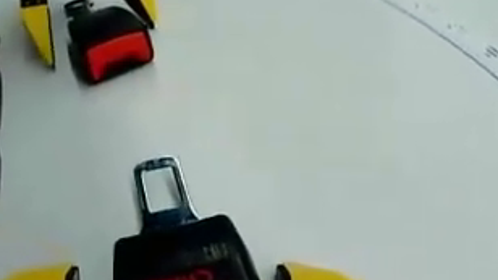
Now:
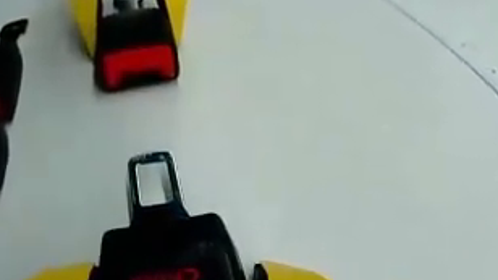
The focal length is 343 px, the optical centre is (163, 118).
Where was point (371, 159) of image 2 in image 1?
[342, 116]
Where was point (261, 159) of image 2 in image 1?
[239, 129]
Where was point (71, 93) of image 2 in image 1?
[56, 91]
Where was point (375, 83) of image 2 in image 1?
[338, 49]
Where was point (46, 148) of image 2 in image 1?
[36, 148]
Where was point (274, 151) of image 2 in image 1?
[250, 120]
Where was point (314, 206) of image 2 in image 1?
[295, 163]
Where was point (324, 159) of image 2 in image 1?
[298, 121]
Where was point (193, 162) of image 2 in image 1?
[176, 140]
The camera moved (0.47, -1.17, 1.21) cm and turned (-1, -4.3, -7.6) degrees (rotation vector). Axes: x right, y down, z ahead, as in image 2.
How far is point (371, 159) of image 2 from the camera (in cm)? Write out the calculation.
Same point in image 1: (342, 116)
Lens distortion: too large to triangulate
Estimated depth ≈ 16.1 cm
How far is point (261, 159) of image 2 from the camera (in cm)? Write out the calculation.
Same point in image 1: (239, 129)
Lens distortion: small
Corrected for the turn = (239, 129) rotated by (1, 4.3, 7.6) degrees = (265, 135)
Parallax in y = 135 − 159 = -24 px
Pixels from centre = 135 − 118 = 17 px
Depth = (focal length × move down − pixels from centre × move ahead) ÷ parallax = (343 × (-1.17) − 17 × 1.21) ÷ (-24) = (-401.31 − 20.57) ÷ (-24) = -421.88 ÷ (-24) = 17.6 cm
